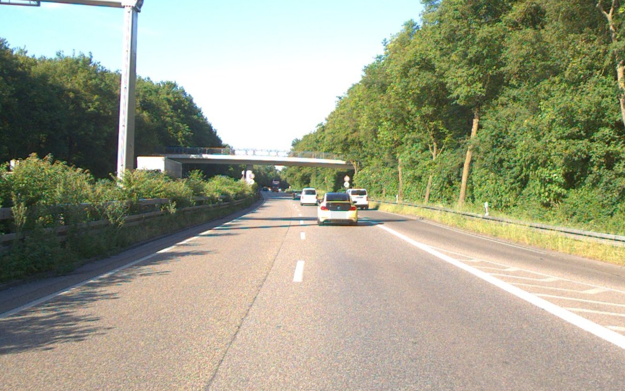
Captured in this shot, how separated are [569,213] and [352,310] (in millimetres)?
22014

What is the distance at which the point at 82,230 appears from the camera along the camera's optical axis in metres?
16.7

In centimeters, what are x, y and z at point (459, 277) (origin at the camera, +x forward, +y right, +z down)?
(1396, 271, 144)

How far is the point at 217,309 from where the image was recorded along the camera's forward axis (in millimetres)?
10011

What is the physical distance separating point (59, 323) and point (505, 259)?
497 inches

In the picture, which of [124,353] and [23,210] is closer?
[124,353]

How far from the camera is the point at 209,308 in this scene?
1015 centimetres

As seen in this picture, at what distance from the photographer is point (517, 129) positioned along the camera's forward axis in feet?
121

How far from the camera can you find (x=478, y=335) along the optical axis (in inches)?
321

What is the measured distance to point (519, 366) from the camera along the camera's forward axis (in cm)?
662

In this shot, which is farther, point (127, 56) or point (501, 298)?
point (127, 56)

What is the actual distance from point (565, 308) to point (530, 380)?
4319mm

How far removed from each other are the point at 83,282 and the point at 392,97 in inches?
2008

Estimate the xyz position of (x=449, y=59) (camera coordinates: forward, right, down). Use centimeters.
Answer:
(4592, 831, -786)

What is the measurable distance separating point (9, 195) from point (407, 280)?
24.2 ft

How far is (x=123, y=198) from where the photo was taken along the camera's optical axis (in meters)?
23.8

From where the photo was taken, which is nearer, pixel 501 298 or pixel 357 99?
pixel 501 298

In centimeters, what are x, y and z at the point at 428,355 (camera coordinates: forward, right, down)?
(714, 109, 144)

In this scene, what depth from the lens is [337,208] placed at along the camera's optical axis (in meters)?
33.7

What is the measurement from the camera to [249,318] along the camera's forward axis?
365 inches

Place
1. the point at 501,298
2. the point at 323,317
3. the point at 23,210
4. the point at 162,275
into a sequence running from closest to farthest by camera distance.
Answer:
the point at 323,317 < the point at 501,298 < the point at 23,210 < the point at 162,275

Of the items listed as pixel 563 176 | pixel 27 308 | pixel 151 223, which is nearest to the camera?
pixel 27 308

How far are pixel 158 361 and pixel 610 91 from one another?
81.3ft
